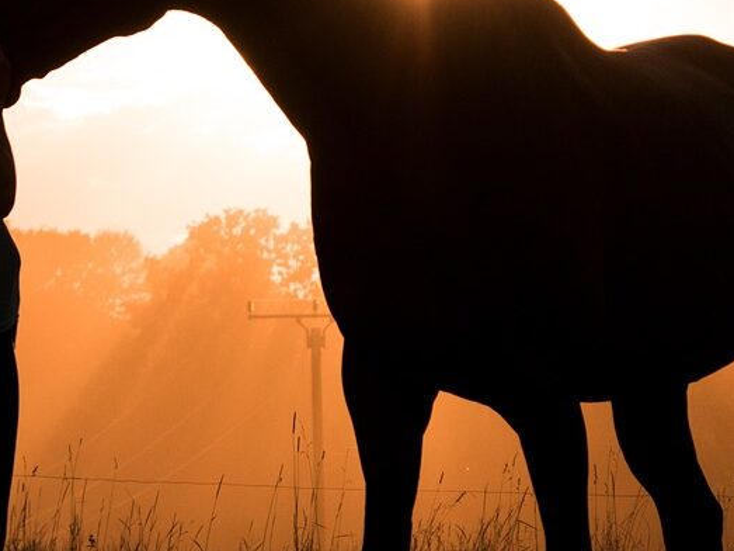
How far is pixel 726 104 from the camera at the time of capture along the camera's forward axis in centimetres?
586

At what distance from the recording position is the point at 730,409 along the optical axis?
70.4 meters

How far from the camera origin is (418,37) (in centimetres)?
409

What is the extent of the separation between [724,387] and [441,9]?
235 ft

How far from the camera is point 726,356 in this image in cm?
552

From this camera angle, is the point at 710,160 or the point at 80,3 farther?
the point at 710,160

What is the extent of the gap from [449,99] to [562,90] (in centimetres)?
46

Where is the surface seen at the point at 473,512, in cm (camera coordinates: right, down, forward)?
(513, 1144, 7284)

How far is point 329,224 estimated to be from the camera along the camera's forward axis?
4.06 meters

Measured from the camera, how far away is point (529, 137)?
4.14 meters

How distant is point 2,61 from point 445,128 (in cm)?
119

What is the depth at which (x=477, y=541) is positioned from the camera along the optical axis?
37.3 feet

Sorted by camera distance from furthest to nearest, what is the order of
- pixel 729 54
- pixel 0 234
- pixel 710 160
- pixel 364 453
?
pixel 729 54, pixel 710 160, pixel 364 453, pixel 0 234

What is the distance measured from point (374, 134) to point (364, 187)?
0.15m

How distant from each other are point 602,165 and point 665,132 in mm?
625

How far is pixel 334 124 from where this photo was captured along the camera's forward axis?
4.03 meters

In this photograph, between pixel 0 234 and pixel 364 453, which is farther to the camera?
pixel 364 453

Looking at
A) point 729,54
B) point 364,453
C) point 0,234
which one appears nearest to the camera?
point 0,234

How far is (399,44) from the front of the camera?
160 inches

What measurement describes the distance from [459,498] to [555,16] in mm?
8108

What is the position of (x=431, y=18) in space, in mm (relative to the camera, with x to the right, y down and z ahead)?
(178, -710, 4136)

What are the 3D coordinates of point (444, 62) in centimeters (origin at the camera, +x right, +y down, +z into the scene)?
(21, -58, 410)

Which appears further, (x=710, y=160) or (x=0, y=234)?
(x=710, y=160)
